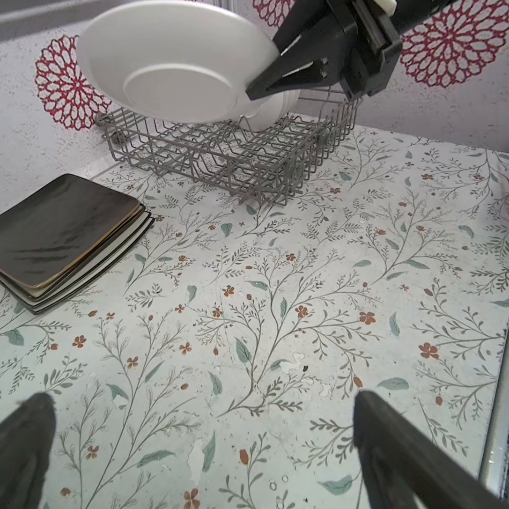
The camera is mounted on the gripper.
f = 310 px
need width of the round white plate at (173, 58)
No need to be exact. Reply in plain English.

The breadth of the round white plate at (173, 58) is about 13 centimeters.

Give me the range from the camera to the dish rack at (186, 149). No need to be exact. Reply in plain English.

The z-distance from the camera to the dish rack at (186, 149) is 74 centimeters.

